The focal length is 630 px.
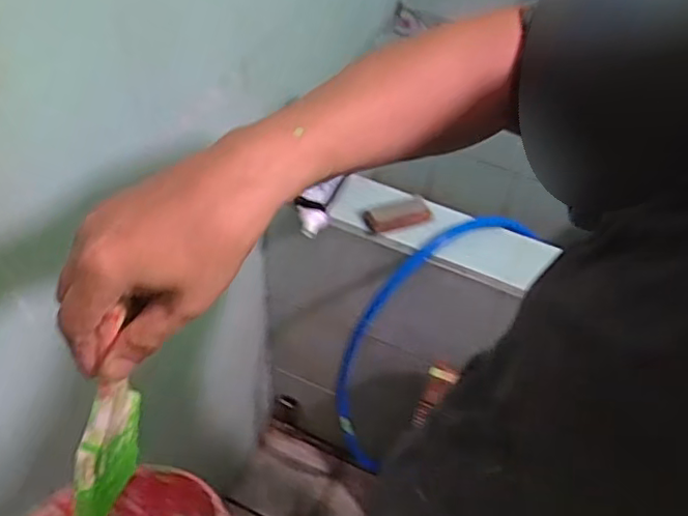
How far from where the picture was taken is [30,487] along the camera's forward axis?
65.3 cm

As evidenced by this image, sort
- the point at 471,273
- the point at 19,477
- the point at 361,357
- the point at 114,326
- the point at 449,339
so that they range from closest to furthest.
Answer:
1. the point at 114,326
2. the point at 19,477
3. the point at 471,273
4. the point at 449,339
5. the point at 361,357

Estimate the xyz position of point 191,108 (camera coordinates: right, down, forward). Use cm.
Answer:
(-18.7, -18.4, 77.6)

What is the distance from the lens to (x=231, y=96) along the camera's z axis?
80.2 centimetres

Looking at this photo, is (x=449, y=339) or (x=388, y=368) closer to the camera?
(x=449, y=339)

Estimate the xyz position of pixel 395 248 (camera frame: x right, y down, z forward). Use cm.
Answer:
(8.0, -1.5, 98.2)

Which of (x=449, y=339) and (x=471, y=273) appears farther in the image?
(x=449, y=339)

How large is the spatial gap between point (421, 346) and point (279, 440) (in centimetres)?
59.8

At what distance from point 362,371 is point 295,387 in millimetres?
234

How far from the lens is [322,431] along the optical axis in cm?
153.2

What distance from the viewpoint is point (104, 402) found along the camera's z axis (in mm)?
367

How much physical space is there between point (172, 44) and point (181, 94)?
2.69 inches

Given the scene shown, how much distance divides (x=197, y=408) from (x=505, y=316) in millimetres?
795

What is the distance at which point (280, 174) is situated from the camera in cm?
32.7

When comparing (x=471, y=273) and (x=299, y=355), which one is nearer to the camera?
(x=471, y=273)

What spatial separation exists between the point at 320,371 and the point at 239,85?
723 millimetres

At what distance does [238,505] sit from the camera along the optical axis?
1.470 metres

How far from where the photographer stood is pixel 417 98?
0.393 meters

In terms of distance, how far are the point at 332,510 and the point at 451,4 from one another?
4.157 feet

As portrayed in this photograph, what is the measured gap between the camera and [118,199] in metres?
0.328

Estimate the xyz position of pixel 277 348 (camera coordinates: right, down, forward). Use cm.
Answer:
(-14.1, 19.1, 133.3)

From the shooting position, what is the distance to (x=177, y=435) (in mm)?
1452

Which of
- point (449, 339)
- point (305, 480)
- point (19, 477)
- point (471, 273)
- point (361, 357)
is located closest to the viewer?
point (19, 477)
